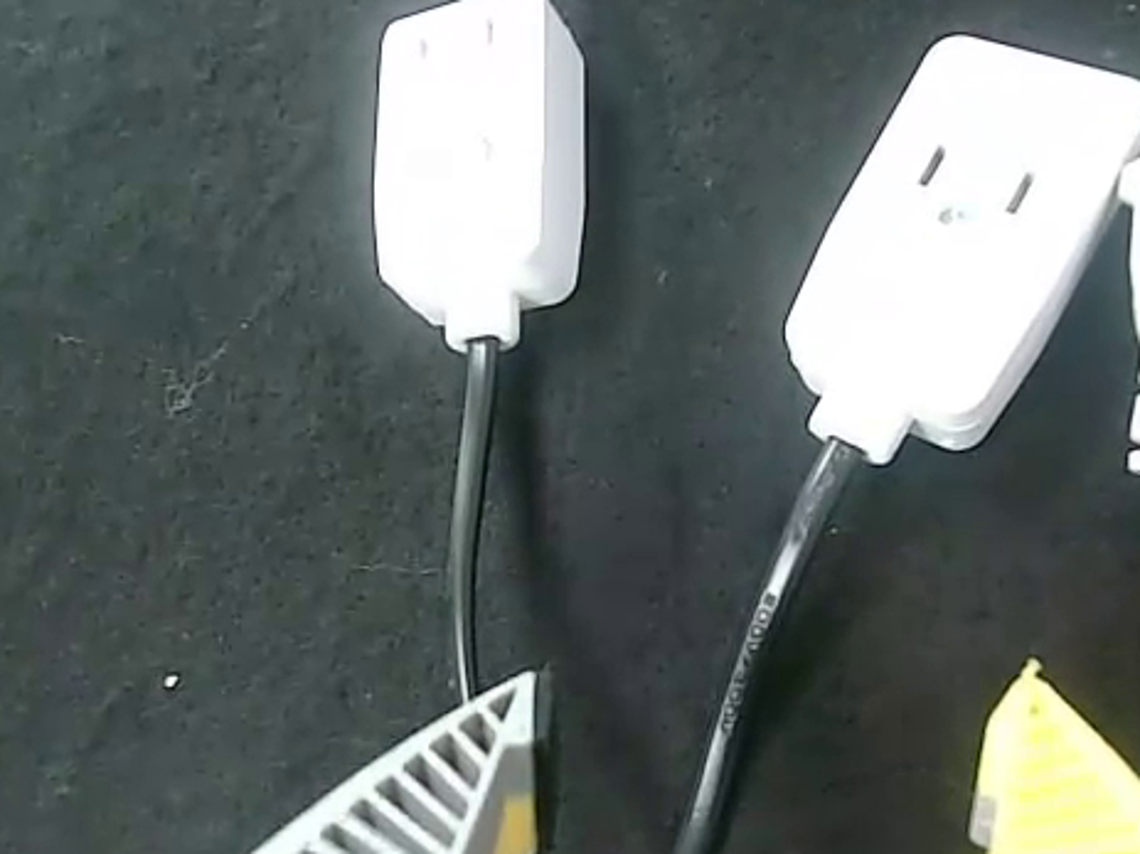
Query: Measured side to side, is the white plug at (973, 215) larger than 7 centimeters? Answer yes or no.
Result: No
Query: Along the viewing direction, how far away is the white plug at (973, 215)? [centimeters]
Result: Estimated at 14.3 centimeters.
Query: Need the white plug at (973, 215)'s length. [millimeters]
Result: About 56 millimeters.
